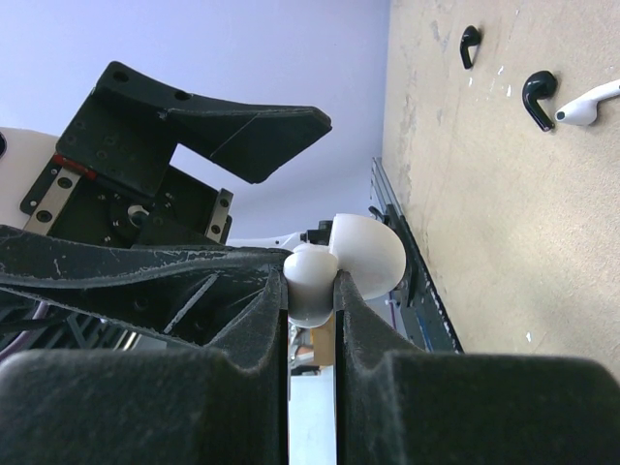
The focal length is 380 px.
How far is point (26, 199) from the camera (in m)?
0.175
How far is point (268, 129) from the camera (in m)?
0.198
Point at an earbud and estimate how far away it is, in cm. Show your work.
Position in the image: (577, 111)
Edge pixels: (584, 94), (597, 115)
Apparent size = √((597 - 584)² + (115 - 94)²) = 25 px
Real size ≈ 1.1 cm
Distance from the camera = focal length · real size / apparent size = 380 · 1.1 / 25 = 16.7 cm
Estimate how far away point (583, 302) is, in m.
0.192
